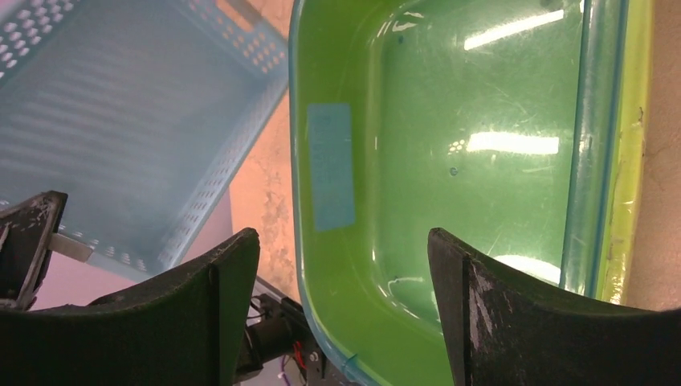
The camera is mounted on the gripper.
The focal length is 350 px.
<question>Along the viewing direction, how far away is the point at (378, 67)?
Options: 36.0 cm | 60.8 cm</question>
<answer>36.0 cm</answer>
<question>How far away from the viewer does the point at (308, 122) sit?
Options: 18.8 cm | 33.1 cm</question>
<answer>33.1 cm</answer>
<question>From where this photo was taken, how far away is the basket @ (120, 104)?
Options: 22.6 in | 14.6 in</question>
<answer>14.6 in</answer>
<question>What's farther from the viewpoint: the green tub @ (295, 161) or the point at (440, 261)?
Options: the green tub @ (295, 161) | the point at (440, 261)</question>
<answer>the green tub @ (295, 161)</answer>
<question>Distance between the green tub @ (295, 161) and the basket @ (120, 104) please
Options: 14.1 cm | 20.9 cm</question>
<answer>20.9 cm</answer>
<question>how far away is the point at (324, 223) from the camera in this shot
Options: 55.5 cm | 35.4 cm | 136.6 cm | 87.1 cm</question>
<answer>35.4 cm</answer>
